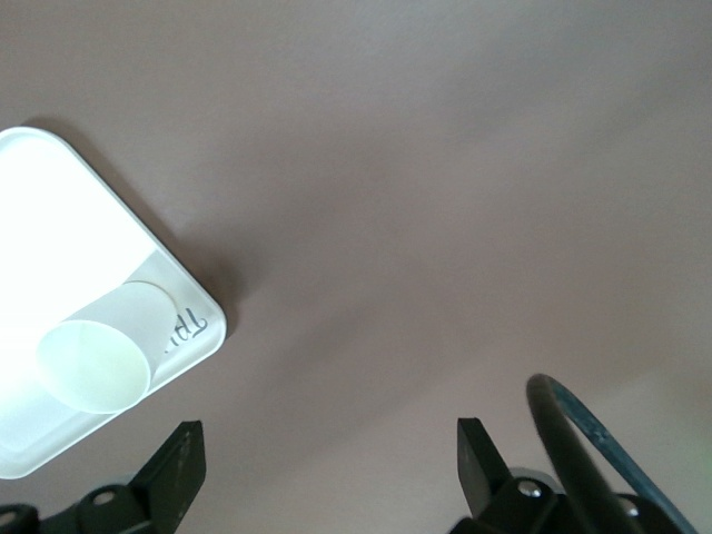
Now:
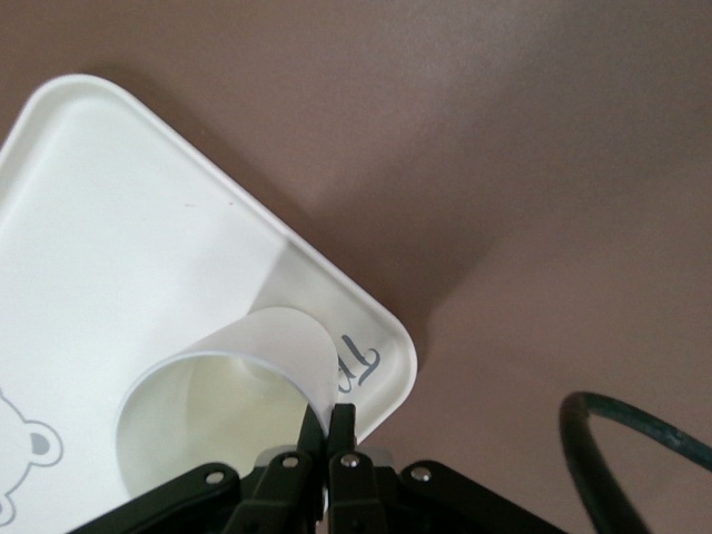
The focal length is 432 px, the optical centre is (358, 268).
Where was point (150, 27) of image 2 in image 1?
[87, 104]
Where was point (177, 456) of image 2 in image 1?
[69, 363]
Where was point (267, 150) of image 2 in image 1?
[153, 194]
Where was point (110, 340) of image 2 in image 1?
[30, 283]
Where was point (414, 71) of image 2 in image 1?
[248, 173]
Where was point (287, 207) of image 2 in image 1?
[162, 229]
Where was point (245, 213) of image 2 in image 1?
[134, 227]
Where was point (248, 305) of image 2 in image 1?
[129, 280]
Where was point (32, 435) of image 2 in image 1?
out of view
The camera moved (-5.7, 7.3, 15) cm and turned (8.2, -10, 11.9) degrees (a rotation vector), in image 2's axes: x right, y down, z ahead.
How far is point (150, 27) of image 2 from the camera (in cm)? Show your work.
Same point in image 1: (87, 104)
Lens distortion: small
With the camera's turn undone = (87, 104) rotated by (-8.2, 10, -11.9) degrees = (171, 227)
Disparity in y = 227 - 27 = 200 px
Pixels from centre = 227 - 268 = -41 px
Depth = (focal length * move down - pixels from centre * move ahead) / disparity = (432 * 7.3 - (-41) * 15) / 200 = (3153.6 - (-615)) / 200 = 3768.6 / 200 = 18.8 cm
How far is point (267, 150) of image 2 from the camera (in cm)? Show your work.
Same point in image 1: (153, 194)
Lens distortion: small
With the camera's turn undone = (153, 194) rotated by (-8.2, 10, -11.9) degrees = (236, 292)
Disparity in y = 292 - 150 = 142 px
Pixels from centre = 292 - 268 = 24 px
Depth = (focal length * move down - pixels from centre * move ahead) / disparity = (432 * 7.3 - 24 * 15) / 142 = (3153.6 - 360) / 142 = 2793.6 / 142 = 19.7 cm
